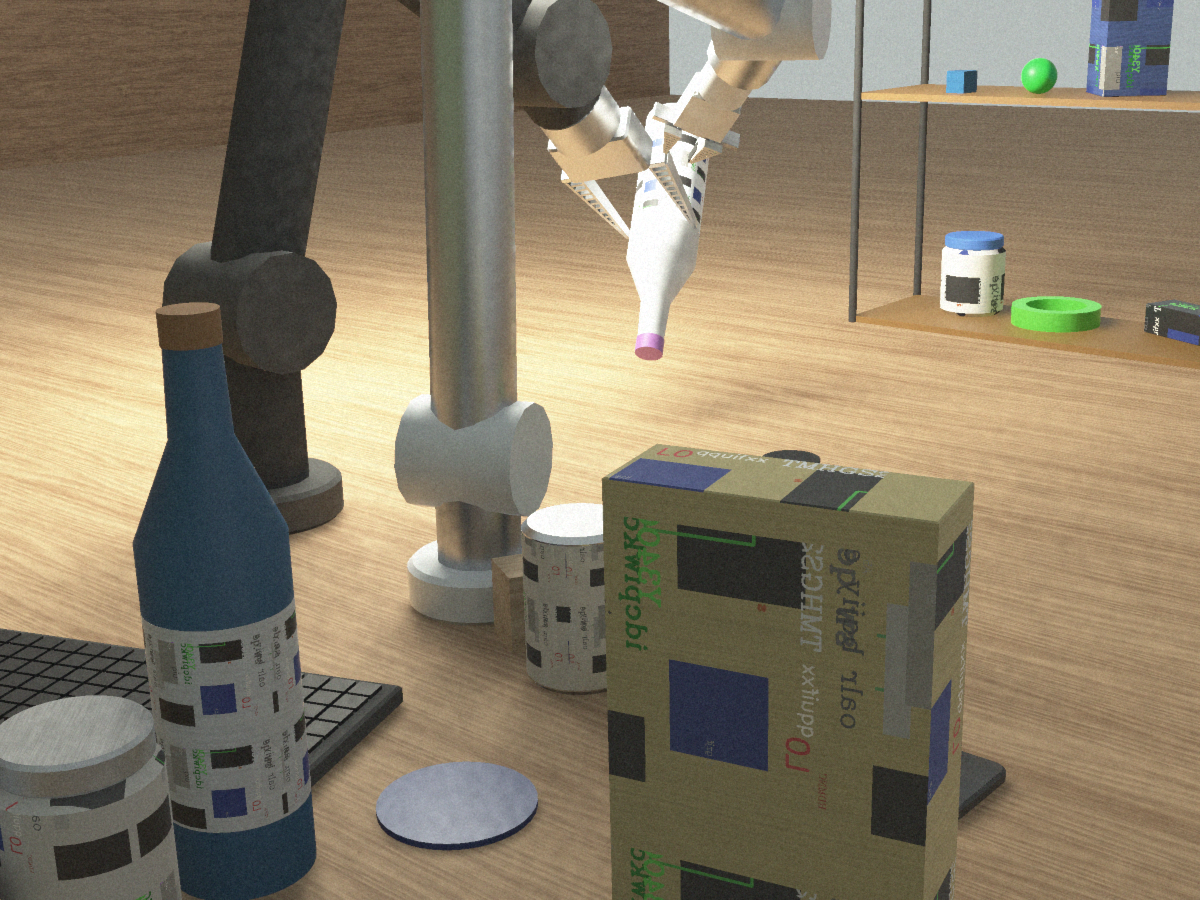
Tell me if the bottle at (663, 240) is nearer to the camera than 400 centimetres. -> yes
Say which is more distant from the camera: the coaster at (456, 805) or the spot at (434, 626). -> the spot at (434, 626)
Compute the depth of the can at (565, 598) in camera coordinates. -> roughly 98.6 centimetres
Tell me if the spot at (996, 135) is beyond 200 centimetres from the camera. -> yes
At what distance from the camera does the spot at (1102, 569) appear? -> roughly 119.9 centimetres
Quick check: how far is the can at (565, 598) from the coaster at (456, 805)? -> roughly 16.8 centimetres
